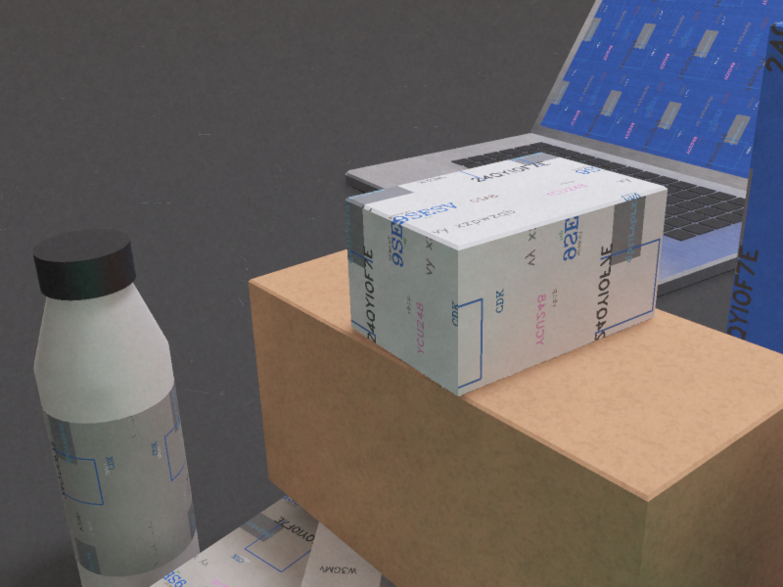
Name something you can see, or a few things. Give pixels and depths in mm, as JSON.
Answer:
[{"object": "box", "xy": [502, 265], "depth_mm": 216}]

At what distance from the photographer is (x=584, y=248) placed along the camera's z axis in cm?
23.2

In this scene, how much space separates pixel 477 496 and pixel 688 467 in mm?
59

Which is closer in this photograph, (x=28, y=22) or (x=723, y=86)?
(x=723, y=86)

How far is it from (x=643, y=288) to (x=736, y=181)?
0.507 metres

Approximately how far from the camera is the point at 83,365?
0.901 ft

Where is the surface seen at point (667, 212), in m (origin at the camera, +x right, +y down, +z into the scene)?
(0.208, -0.061, 0.651)

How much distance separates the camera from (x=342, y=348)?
26.3 cm

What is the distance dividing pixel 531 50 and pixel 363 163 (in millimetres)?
738

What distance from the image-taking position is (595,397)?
0.221 metres

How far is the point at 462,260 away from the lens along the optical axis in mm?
207

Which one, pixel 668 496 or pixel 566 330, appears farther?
pixel 566 330

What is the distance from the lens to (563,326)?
23.7cm

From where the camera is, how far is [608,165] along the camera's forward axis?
0.771 meters

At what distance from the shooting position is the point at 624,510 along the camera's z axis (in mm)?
189

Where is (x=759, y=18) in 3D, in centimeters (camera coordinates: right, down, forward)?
(31.3, -23.4, 73.8)

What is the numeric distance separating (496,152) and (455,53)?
70.0 centimetres

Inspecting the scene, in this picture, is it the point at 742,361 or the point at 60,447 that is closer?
the point at 742,361
